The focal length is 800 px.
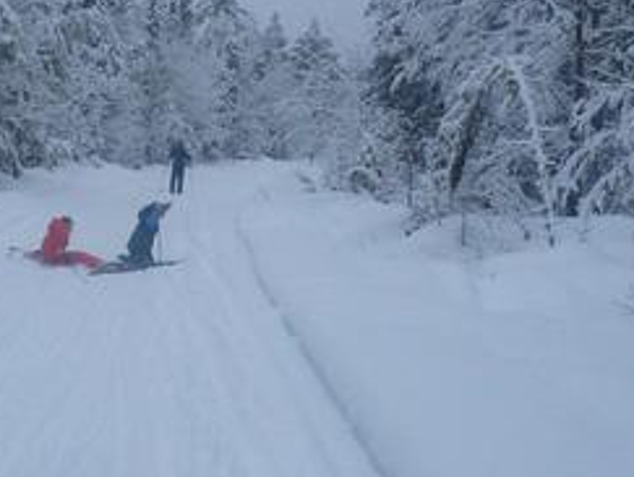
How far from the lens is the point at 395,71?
15.4 m

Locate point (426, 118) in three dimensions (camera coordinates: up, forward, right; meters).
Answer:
(2.22, 15.00, 1.91)

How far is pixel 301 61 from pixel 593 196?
6033cm

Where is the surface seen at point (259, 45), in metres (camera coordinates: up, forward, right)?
(16.39, 66.59, -4.88)

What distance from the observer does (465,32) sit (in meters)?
13.4

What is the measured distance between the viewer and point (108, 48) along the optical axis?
3562 cm

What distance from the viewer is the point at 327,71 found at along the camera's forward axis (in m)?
40.0

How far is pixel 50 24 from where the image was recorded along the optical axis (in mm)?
20536

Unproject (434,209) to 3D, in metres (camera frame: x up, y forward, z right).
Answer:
(0.49, 12.90, 1.73)

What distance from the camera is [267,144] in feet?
208

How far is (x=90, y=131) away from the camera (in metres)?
36.1

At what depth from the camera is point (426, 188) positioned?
1323 cm

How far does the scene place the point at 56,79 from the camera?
69.2ft
